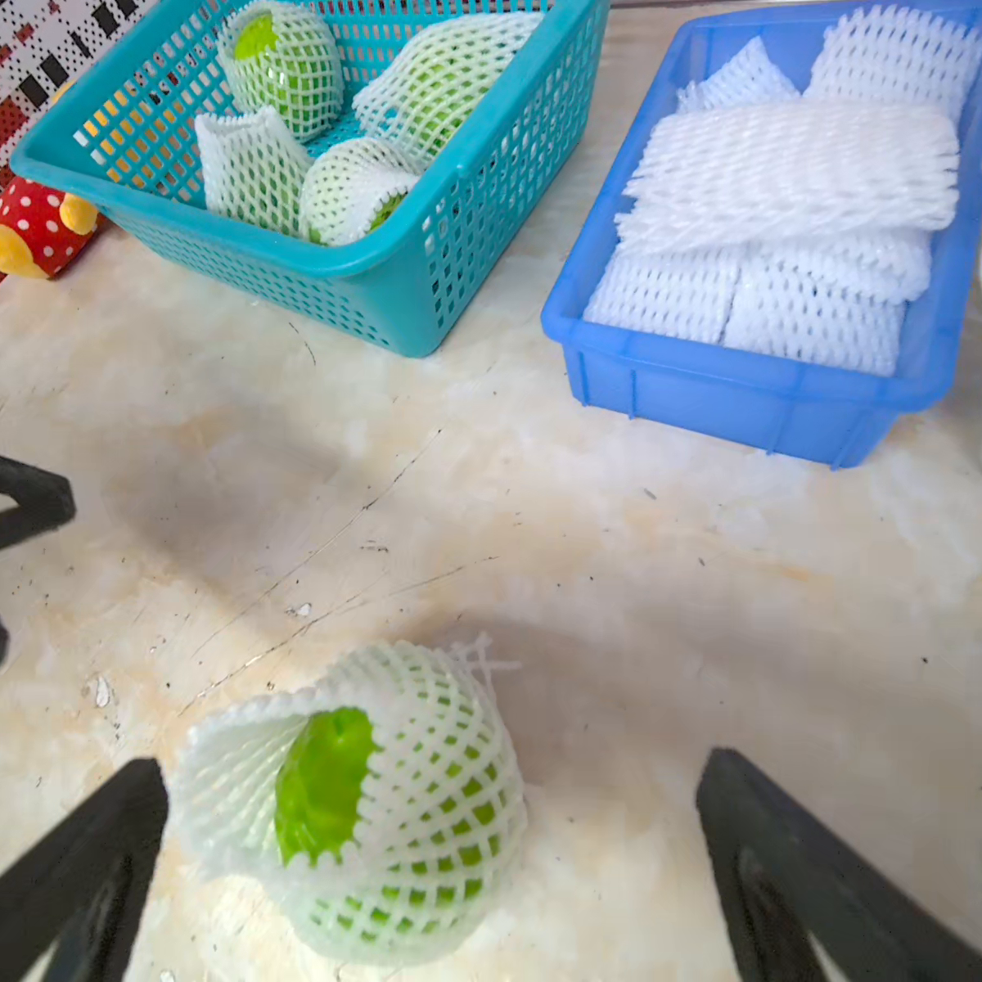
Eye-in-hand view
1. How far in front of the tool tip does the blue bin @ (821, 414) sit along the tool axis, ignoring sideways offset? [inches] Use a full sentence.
The forward offset of the blue bin @ (821, 414) from the gripper's fingertips along the gripper's axis is 4.9 inches.
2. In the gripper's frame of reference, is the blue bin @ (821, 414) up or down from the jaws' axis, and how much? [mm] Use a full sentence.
The up/down move of the end effector in its own frame that lines it up with the blue bin @ (821, 414) is 20 millimeters up.
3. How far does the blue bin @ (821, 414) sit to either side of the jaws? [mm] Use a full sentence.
The left/right displacement of the blue bin @ (821, 414) relative to the tool tip is 142 millimeters right.
